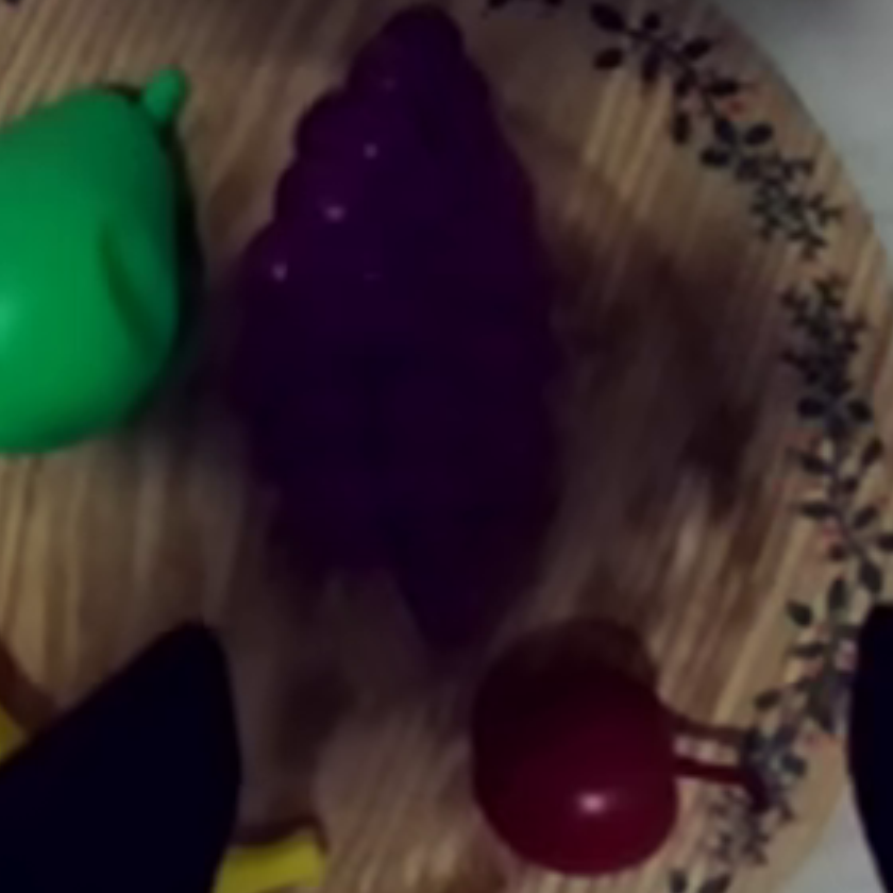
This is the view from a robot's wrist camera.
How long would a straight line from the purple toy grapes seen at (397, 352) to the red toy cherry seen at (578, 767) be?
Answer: about 9.2 cm
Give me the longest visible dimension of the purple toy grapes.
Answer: about 11.6 cm
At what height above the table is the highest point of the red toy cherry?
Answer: about 4.1 cm
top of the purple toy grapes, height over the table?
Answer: about 4.2 cm
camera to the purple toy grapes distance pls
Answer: about 23.2 cm
